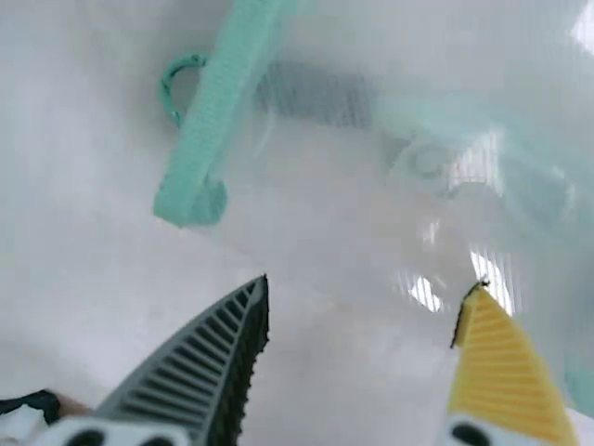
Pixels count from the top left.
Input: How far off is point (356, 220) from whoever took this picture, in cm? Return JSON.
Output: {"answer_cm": 15.9}
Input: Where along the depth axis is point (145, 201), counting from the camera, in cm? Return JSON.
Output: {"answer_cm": 15.2}
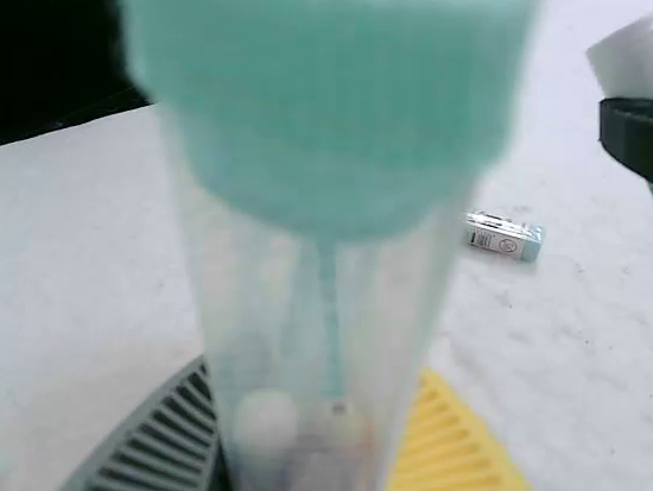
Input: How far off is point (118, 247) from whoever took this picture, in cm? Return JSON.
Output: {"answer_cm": 35.4}
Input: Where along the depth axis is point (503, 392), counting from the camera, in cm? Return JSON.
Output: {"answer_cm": 24.8}
